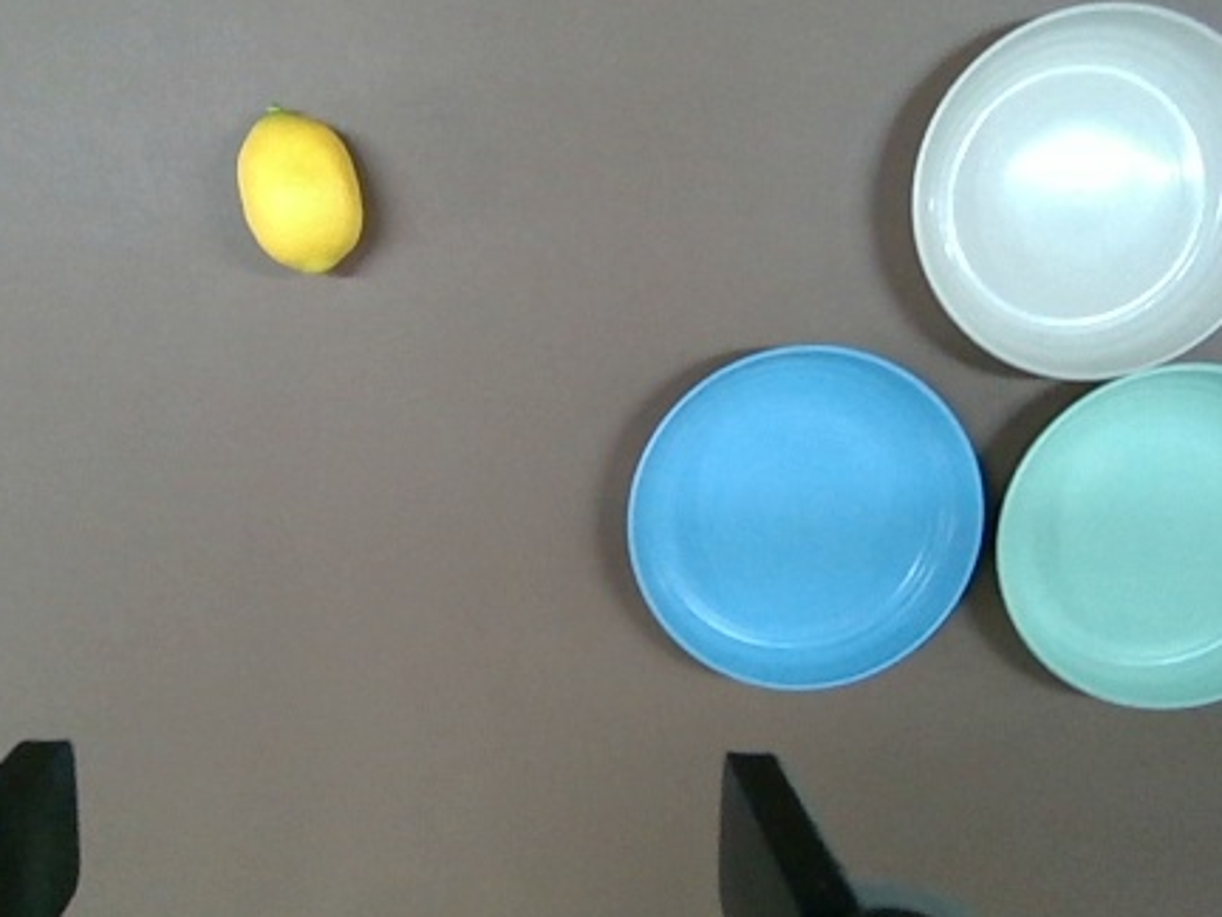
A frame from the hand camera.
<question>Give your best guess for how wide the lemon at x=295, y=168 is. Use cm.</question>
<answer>6.0 centimetres</answer>
